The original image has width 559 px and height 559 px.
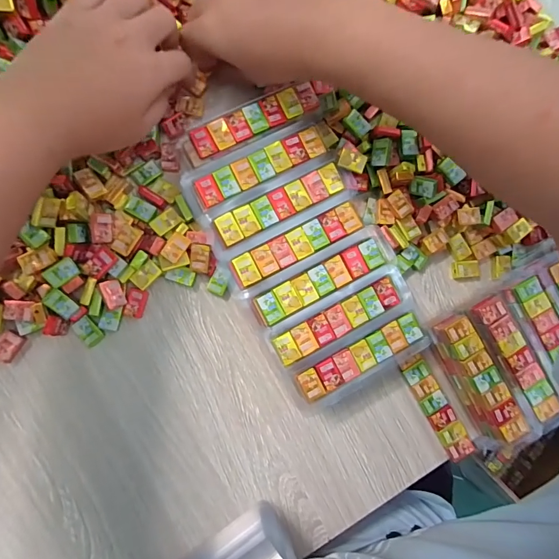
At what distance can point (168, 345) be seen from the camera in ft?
1.162

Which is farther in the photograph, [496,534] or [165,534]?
[165,534]

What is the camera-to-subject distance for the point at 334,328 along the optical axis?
0.331 meters

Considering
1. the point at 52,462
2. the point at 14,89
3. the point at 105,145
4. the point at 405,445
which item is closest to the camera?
the point at 14,89

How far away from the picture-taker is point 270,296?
327mm

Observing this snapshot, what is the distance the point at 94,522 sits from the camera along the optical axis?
0.330 m

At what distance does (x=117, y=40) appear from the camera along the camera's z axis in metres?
0.266

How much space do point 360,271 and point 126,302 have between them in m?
0.214

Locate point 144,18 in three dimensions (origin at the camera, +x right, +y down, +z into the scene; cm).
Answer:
(-10.0, -19.3, 28.3)

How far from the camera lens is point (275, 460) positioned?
354mm

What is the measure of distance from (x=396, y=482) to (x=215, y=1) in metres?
0.444

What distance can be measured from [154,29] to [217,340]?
0.259 metres

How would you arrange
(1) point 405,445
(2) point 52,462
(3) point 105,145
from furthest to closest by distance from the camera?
(1) point 405,445 → (2) point 52,462 → (3) point 105,145

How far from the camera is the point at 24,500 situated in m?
0.326

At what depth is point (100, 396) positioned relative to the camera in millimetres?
343

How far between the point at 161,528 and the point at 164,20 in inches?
16.78

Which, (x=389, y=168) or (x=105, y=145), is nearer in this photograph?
(x=105, y=145)

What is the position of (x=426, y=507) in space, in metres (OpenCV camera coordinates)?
(0.180, 0.278, 0.456)

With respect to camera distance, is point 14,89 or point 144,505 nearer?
point 14,89

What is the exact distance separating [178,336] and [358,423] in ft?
0.640

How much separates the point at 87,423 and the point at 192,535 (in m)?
0.139

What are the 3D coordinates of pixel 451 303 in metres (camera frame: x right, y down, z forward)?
(0.180, 0.025, 0.394)

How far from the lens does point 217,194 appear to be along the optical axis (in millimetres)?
330
